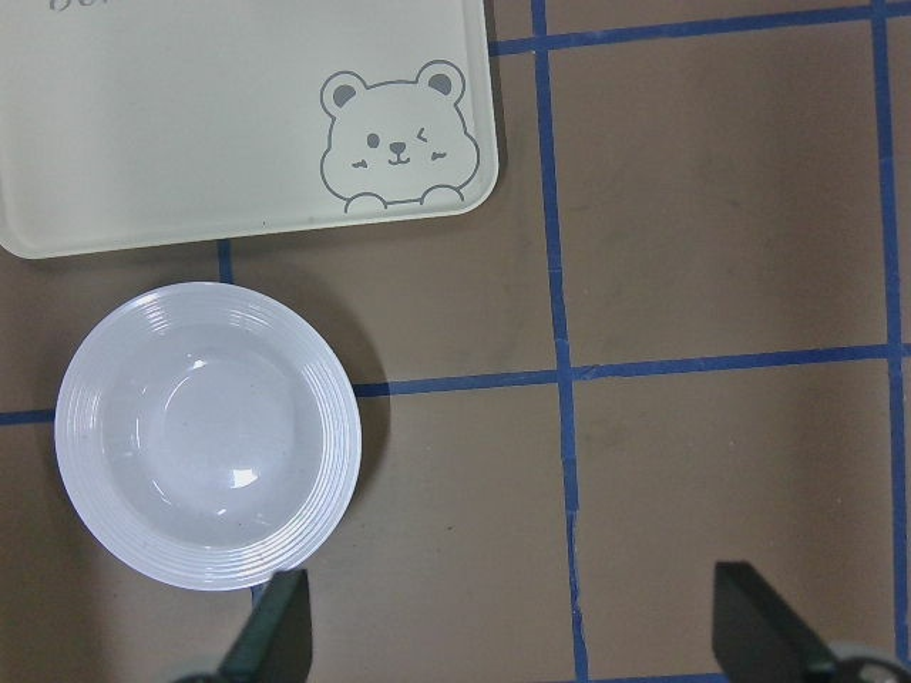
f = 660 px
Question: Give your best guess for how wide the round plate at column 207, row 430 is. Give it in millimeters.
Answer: 220 mm.

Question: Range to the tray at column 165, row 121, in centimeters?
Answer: 48.4 cm.

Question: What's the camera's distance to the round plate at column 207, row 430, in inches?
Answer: 19.6 in.

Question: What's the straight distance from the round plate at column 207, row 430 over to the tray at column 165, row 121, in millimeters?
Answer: 230 mm.

